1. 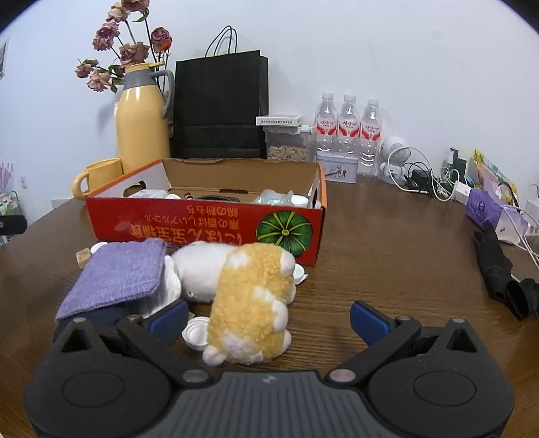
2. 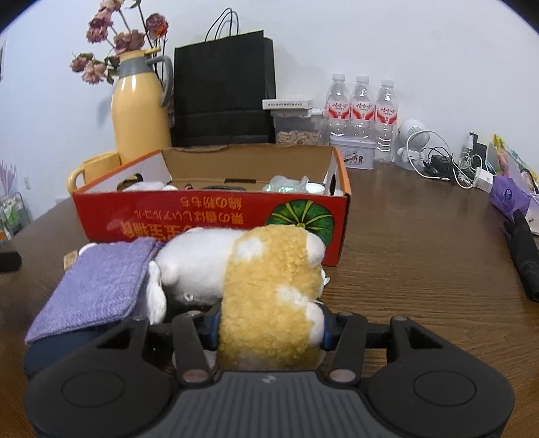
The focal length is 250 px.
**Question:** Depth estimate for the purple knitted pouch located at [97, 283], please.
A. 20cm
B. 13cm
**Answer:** B

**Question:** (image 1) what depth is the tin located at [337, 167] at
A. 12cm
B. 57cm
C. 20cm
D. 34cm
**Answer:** B

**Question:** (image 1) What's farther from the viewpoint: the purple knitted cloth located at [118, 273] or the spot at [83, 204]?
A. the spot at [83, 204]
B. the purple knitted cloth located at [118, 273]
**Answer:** A

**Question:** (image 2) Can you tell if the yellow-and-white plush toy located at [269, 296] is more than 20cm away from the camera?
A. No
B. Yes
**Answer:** A

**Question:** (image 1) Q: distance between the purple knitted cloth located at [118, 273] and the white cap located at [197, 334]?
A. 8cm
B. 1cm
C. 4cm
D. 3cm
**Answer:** A

